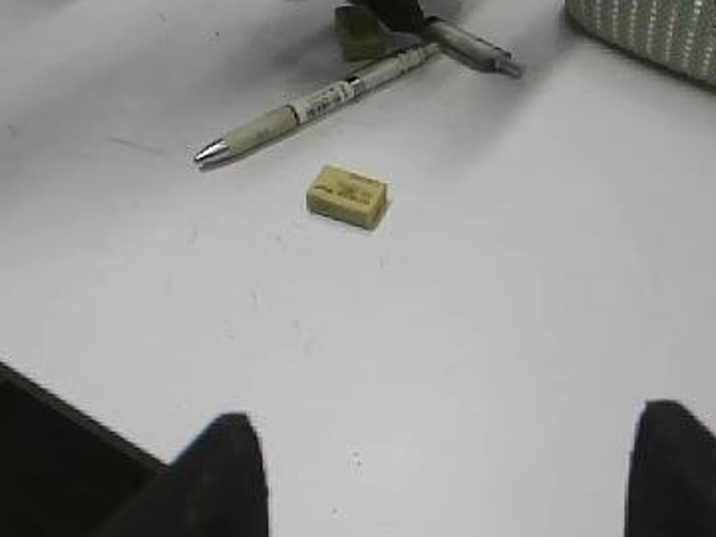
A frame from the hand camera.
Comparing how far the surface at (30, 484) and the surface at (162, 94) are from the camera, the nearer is the surface at (162, 94).
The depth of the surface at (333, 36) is 21.0 inches.
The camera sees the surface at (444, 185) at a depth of 18.1 inches.
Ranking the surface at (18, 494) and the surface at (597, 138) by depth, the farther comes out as the surface at (18, 494).
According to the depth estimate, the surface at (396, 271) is 16.9 inches from the camera.
